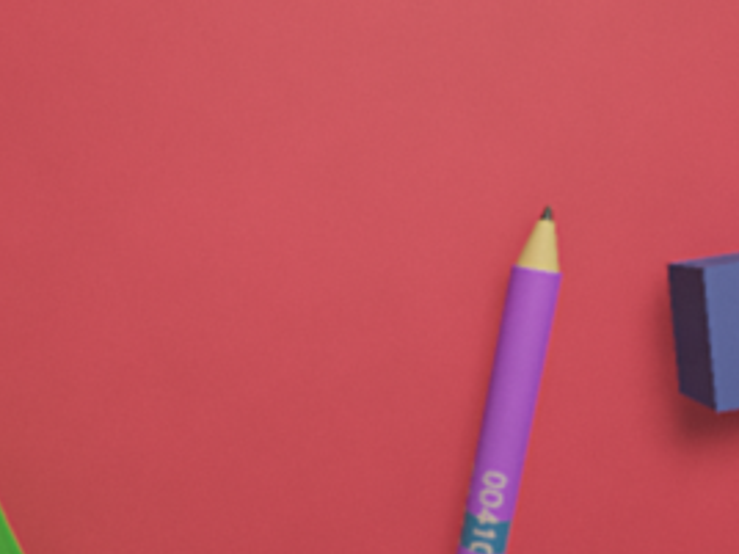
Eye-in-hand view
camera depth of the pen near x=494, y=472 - 17.6 centimeters.
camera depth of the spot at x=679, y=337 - 18.4 centimeters.
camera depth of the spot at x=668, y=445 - 18.8 centimeters.
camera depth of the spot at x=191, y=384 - 18.2 centimeters.
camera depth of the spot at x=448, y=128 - 18.2 centimeters.
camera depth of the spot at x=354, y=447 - 18.5 centimeters.
